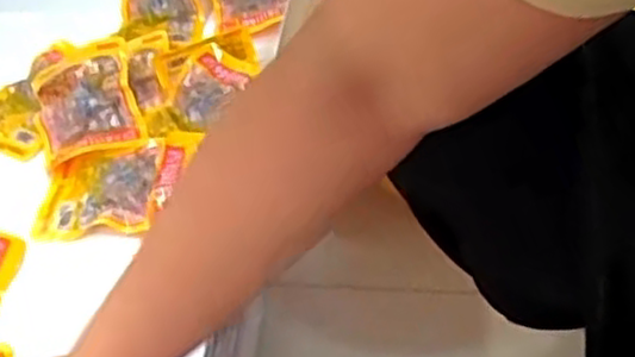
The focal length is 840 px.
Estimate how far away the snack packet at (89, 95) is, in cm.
70.9
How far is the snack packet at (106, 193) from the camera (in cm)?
65.3
